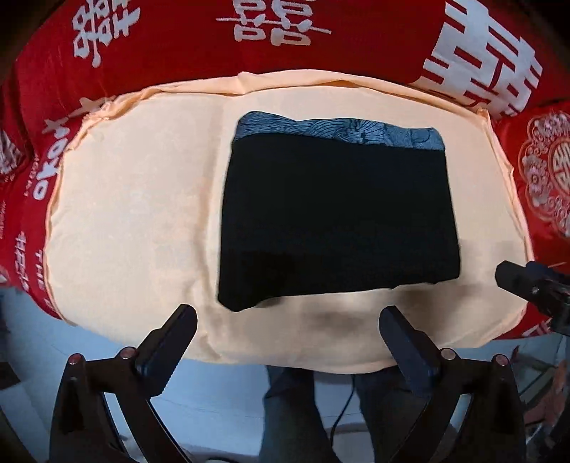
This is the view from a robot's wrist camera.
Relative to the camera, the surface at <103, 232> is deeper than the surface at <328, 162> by 8 cm.
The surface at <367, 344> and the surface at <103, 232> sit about 49 cm from each other.
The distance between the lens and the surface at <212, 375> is 81 cm.
